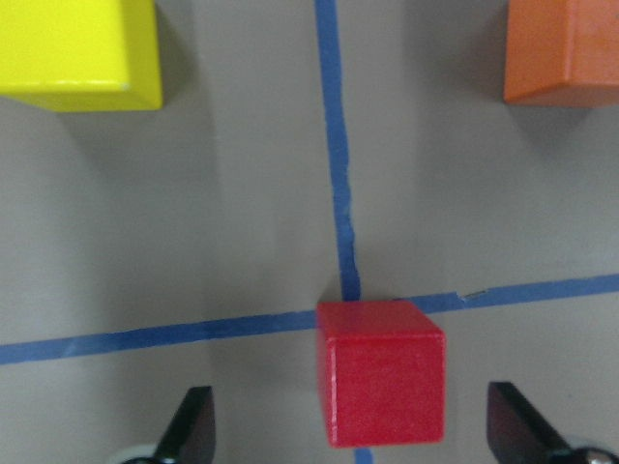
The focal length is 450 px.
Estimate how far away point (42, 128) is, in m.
0.203
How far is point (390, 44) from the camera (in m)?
0.210
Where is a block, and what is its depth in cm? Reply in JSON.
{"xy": [379, 348], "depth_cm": 17.9}
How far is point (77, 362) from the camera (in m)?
0.219
